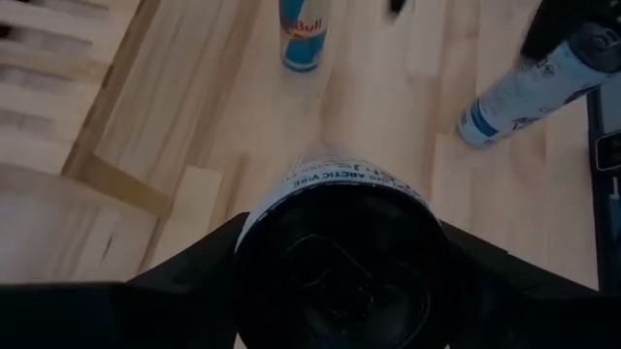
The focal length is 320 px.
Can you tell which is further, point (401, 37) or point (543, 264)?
point (401, 37)

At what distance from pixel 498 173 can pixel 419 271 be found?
358mm

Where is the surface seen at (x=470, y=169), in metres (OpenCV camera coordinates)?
(0.188, -0.010, 0.372)

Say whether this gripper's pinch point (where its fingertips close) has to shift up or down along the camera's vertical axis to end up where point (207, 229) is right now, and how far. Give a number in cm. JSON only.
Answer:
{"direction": "down", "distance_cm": 3.5}

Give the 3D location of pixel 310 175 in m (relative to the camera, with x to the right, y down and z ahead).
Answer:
(-0.001, 0.000, 0.076)

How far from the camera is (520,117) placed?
11.91 inches

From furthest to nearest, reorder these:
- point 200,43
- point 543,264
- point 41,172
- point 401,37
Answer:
point 401,37, point 200,43, point 543,264, point 41,172

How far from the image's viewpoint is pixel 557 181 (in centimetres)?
37.7

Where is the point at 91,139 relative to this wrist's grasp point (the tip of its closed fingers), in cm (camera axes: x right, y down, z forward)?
(-13.9, -4.2, 7.3)

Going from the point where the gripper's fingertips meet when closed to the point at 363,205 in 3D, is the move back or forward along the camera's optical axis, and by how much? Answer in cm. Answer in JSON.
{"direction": "back", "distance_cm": 3.7}

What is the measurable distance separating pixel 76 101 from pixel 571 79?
346 mm

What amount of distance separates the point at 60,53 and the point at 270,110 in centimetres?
21.2

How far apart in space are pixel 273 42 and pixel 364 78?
0.125 meters

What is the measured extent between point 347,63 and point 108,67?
0.283m

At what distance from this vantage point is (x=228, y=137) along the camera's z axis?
0.358 m

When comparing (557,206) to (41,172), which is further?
(557,206)

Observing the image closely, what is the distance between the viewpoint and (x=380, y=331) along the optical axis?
0.248 ft

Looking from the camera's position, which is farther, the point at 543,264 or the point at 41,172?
the point at 543,264

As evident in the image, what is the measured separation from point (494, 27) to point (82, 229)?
1.866 feet

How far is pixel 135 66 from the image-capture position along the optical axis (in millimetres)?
374

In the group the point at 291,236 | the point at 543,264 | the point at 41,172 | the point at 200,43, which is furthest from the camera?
the point at 200,43

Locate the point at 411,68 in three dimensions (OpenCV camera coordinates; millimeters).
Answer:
(129, -142, 406)

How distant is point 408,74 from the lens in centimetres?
40.3

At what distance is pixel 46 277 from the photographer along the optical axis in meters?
0.301

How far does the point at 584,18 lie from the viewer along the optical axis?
0.400 ft

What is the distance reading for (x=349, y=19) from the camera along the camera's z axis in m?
0.419

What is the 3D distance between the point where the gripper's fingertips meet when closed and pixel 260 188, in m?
0.244
